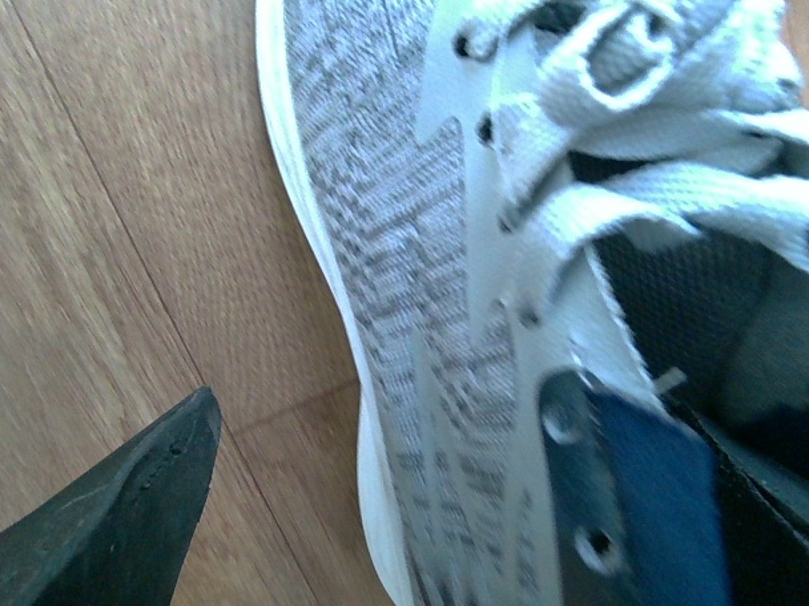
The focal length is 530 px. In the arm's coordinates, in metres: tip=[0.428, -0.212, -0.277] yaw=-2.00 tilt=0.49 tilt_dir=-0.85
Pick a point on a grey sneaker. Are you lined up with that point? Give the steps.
Grey sneaker: at (397, 274)
Going straight down, the gripper lands at: (429, 405)
Error right in the picture ≈ -0.007 m
Error up in the picture ≈ 0.024 m
Picture right, in the arm's axes = (cos(yaw), sin(yaw)) = (cos(-2.00), sin(-2.00)) = (-0.416, -0.909)
Picture up, in the arm's axes = (-sin(yaw), cos(yaw)) = (0.909, -0.416)
Move = error right × picture right + error up × picture up = -0.007 × (-0.416, -0.909) + 0.024 × (0.909, -0.416) = (0.025, -0.004) m
Goal = tip + move = (0.428, -0.212) + (0.025, -0.004) = (0.453, -0.216) m
Length of the move = √(0.025² + (-0.004)²) = 0.025 m
Lined up (within 0.02 m)? 0.025 ≥ 0.02, so no
